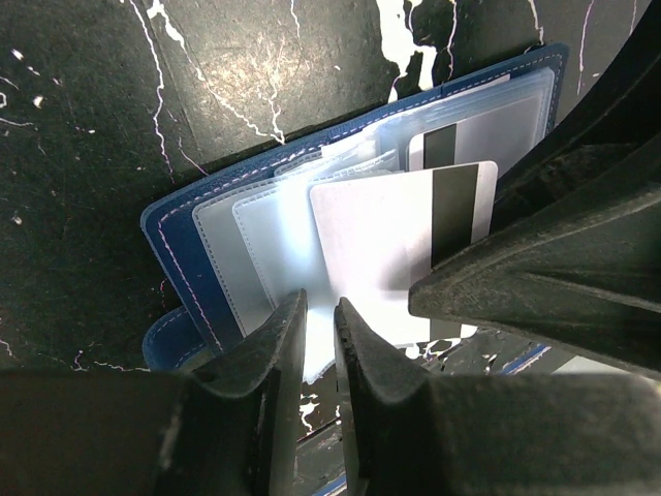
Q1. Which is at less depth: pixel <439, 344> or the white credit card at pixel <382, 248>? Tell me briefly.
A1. The nearer one is the white credit card at pixel <382, 248>.

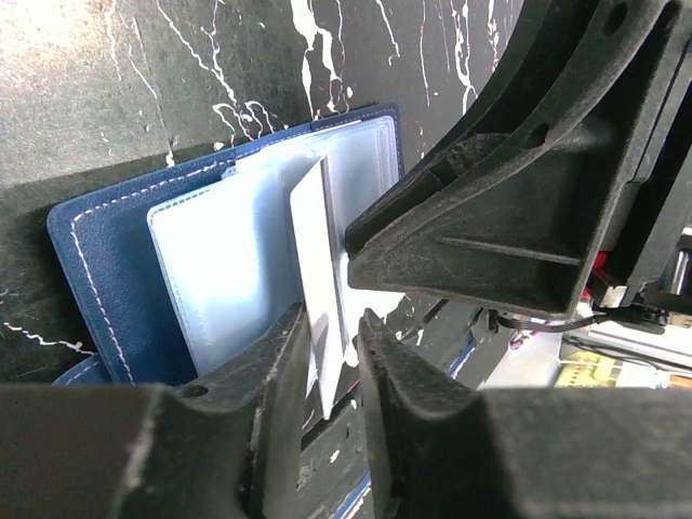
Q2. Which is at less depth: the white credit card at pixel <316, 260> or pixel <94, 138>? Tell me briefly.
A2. The nearer one is pixel <94, 138>.

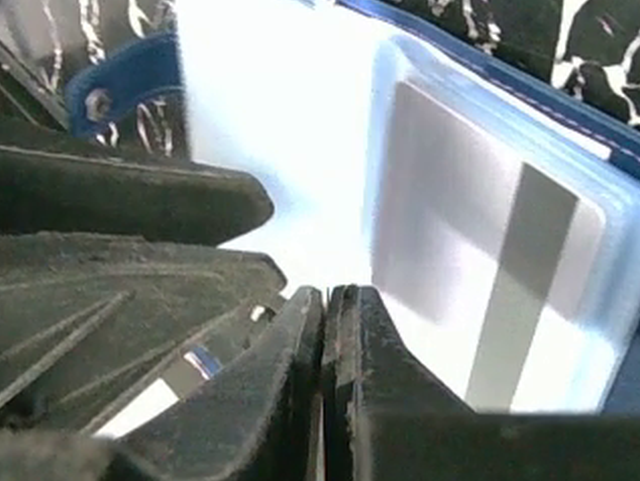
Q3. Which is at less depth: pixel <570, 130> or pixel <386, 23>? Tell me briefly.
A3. The nearer one is pixel <570, 130>.

